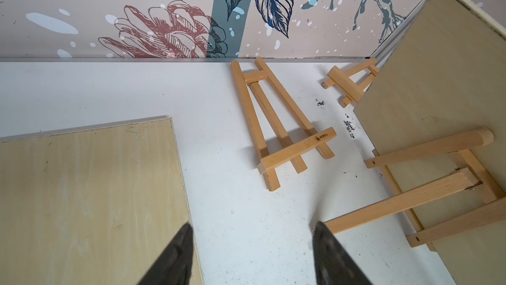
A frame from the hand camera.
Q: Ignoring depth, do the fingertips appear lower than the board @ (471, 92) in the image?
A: Yes
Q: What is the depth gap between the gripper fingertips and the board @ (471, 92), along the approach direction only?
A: Roughly 17.1cm
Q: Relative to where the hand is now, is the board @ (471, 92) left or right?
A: Right
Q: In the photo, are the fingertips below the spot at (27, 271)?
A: No
